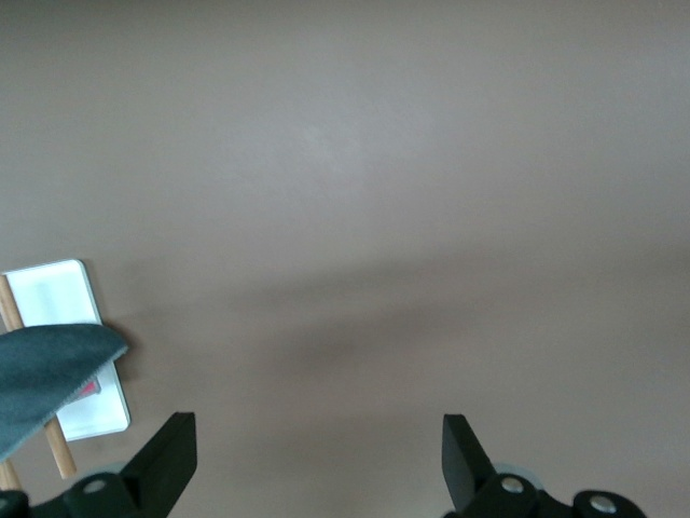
Ranking the towel seen at 44,367 and pixel 622,282 by depth, the farther comes out as pixel 622,282.
The z-distance from the camera to pixel 520,274 is 543mm.
The vector from the towel seen at 44,367 to pixel 520,274 has a length of 584mm.
Looking through the camera, pixel 404,191 is about 522mm away.
The scene depth at pixel 621,258 is 541mm.
The range from the camera to pixel 122,401 is 563mm.
